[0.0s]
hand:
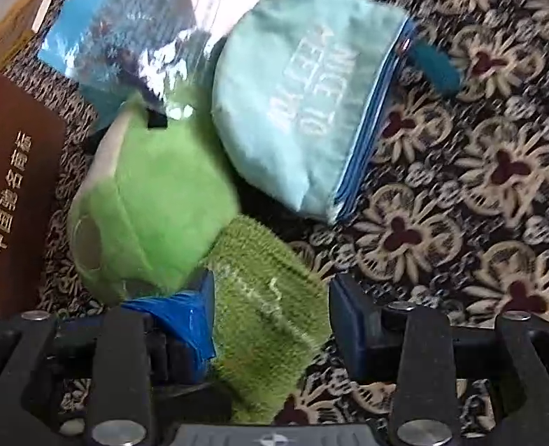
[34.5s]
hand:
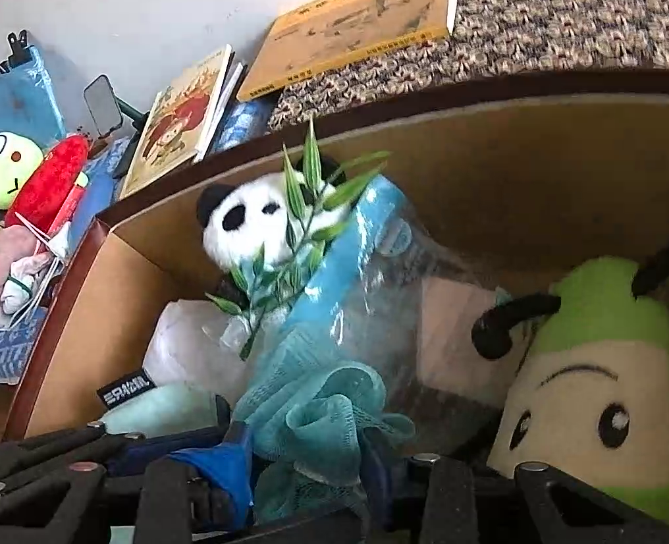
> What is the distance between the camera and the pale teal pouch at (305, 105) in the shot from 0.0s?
22.2 centimetres.
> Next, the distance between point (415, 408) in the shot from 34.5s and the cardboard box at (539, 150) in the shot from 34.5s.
11.5 centimetres.
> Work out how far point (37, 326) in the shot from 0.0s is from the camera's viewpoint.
8.5 centimetres.
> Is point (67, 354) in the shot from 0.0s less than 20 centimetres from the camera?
Yes.
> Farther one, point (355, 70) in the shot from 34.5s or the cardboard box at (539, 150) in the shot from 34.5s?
Point (355, 70) in the shot from 34.5s.
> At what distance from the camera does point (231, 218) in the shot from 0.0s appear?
21.3 centimetres.
